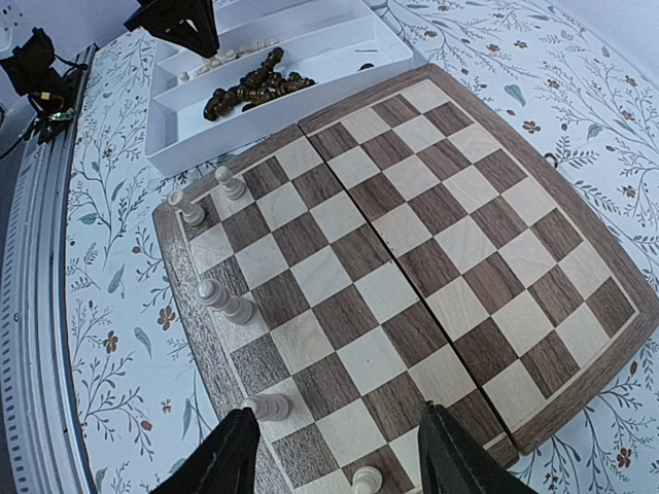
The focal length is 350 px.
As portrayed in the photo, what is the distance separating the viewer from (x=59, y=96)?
0.42m

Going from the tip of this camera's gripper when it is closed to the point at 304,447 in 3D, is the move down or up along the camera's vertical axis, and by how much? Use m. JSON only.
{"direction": "down", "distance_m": 0.062}

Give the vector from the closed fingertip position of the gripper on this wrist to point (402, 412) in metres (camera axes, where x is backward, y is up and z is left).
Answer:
(-0.081, -0.039, -0.037)

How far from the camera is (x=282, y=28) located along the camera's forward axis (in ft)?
1.26

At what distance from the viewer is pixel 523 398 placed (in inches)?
6.43

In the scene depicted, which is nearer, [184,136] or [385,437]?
[385,437]

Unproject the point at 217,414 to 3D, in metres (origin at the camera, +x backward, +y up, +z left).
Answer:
(-0.192, -0.104, 0.070)

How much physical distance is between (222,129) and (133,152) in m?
0.14

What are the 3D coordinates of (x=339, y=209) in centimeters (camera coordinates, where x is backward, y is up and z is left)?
(-23.5, 2.4, -0.5)

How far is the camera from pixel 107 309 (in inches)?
10.44

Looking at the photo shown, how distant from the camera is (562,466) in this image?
6.24 inches

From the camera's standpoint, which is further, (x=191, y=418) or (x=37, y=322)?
(x=37, y=322)

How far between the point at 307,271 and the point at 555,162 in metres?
0.22

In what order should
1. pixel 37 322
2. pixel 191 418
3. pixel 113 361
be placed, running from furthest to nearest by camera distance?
pixel 37 322 → pixel 113 361 → pixel 191 418

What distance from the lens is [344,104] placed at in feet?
0.91

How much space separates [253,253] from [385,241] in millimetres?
88

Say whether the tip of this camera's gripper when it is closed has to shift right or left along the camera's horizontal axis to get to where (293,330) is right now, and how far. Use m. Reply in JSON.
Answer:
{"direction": "left", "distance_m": 0.024}

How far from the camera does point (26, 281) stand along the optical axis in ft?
0.99

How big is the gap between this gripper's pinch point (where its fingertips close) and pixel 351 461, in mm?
100

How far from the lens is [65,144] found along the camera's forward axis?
39.7cm

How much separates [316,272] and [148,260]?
0.16m

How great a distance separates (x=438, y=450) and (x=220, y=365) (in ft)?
0.52

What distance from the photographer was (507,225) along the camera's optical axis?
20.9 cm

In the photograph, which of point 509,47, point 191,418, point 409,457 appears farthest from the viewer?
point 509,47

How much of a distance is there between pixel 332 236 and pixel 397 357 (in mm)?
87

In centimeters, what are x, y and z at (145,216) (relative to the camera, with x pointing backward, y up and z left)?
(-30.0, 2.6, 17.5)

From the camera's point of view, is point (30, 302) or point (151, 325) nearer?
point (151, 325)
